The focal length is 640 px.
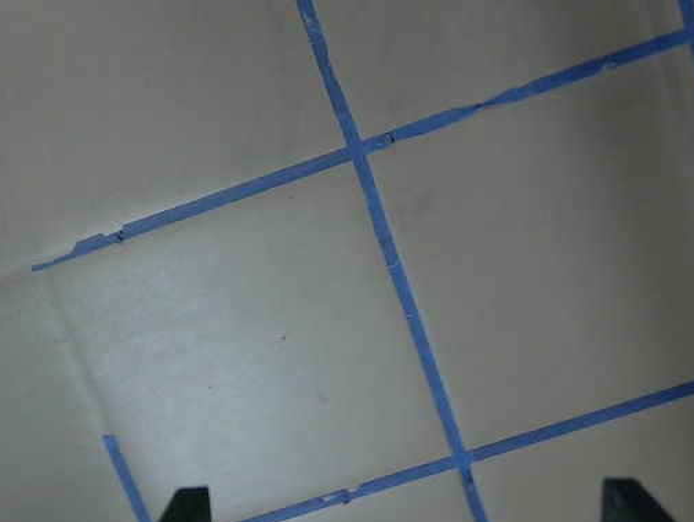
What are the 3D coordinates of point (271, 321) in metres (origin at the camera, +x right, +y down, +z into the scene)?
(-0.055, 0.044, 0.466)

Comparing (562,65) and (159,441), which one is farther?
(159,441)

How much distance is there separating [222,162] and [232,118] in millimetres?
31

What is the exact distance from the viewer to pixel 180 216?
456 mm

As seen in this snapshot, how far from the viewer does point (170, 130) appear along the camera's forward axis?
447mm

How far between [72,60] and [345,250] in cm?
22.9

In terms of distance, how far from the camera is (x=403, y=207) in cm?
44.8

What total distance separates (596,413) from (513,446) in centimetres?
6.5

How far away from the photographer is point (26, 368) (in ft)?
1.573

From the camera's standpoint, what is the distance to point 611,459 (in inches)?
18.52

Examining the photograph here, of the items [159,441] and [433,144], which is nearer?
[433,144]

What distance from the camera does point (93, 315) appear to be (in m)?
0.471

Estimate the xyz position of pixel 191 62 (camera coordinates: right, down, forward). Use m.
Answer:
(-0.107, -0.135, 0.438)

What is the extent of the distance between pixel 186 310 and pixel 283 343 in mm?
74

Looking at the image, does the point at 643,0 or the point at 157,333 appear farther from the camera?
the point at 157,333

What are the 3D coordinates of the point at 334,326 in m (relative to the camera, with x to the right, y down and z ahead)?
(-0.009, 0.048, 0.464)

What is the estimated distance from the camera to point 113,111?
1.464 ft

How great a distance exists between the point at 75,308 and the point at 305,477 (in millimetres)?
212

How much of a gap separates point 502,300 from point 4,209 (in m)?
0.363

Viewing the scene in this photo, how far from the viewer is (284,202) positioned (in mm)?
451

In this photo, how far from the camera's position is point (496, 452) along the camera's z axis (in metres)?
0.474
